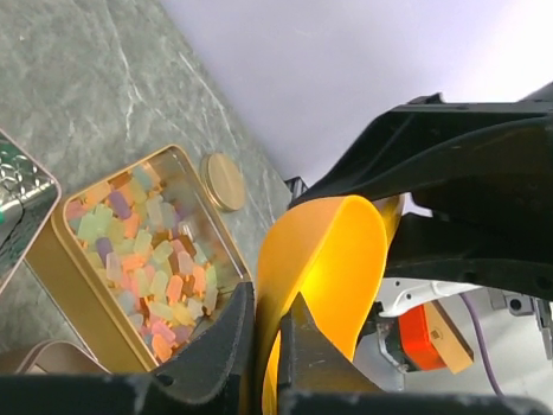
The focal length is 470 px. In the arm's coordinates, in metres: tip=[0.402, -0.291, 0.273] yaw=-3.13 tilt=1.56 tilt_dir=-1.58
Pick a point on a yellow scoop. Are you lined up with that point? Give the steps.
Yellow scoop: at (297, 260)
Spot straight below the gripper: left of the picture
Offset right in the picture ≈ -0.012 m, ignoring height (the point only appears right of the landing spot because of the viewpoint)
Offset up in the picture ≈ 0.002 m
Picture right, in the arm's axes = (cos(yaw), sin(yaw)) = (cos(-3.13), sin(-3.13)) = (-1.000, -0.012)
Picture up, in the arm's axes = (-sin(yaw), cos(yaw)) = (0.012, -1.000)
Move = offset right * picture right + offset up * picture up = -0.012 * (-1.000, -0.012) + 0.002 * (0.012, -1.000) = (0.012, -0.002) m
Goal = tip + move = (0.402, -0.291) + (0.012, -0.002) = (0.414, -0.293) m
Distance to move = sqrt(0.012^2 + (-0.002)^2) = 0.012 m
Lined up (within 0.02 m)? 0.012 < 0.02, so yes
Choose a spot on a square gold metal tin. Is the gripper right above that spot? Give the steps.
Square gold metal tin: at (71, 280)
Spot straight below the gripper: left of the picture
Offset right in the picture ≈ 0.051 m
Offset up in the picture ≈ 0.112 m
Picture right, in the arm's axes = (cos(yaw), sin(yaw)) = (cos(-3.13), sin(-3.13)) = (-1.000, -0.012)
Picture up, in the arm's axes = (-sin(yaw), cos(yaw)) = (0.012, -1.000)
Move = offset right * picture right + offset up * picture up = 0.051 * (-1.000, -0.012) + 0.112 * (0.012, -1.000) = (-0.050, -0.113) m
Goal = tip + move = (0.402, -0.291) + (-0.050, -0.113) = (0.352, -0.404) m
Distance to move = sqrt((-0.050)^2 + (-0.113)^2) = 0.124 m
Lined up (within 0.02 m)? 0.124 >= 0.02, so no
